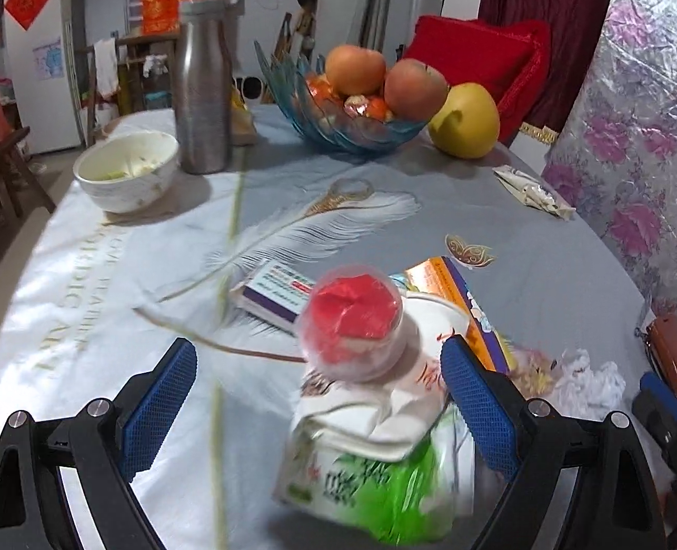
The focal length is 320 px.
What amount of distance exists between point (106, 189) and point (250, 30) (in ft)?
7.00

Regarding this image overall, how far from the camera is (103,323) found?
0.20 m

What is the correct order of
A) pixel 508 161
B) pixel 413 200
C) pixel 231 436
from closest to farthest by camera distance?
pixel 231 436 → pixel 413 200 → pixel 508 161

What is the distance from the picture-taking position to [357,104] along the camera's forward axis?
374mm

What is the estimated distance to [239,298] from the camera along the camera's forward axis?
0.725ft

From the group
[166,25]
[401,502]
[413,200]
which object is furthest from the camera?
[166,25]

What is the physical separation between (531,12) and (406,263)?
2.887 feet

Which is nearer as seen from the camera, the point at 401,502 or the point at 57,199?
the point at 401,502

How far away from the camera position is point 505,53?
0.64 m

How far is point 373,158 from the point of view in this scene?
0.43 m

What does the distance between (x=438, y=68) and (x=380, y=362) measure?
1013mm

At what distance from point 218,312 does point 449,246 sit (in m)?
0.24

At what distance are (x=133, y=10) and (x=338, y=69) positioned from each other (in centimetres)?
198.0

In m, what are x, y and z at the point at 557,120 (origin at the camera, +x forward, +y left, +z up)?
(0.566, -0.520, 0.346)

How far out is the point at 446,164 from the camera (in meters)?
0.47

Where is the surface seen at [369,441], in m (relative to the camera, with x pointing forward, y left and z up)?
(0.128, -0.014, -0.073)

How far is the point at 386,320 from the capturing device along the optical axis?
0.14 metres

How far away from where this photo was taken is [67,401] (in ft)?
0.50

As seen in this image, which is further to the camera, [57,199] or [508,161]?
[57,199]

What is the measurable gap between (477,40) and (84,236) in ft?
3.42

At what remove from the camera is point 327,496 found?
0.405ft

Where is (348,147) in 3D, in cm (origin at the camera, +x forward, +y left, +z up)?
(41.1, -1.4, 17.1)

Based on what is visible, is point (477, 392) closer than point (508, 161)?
Yes
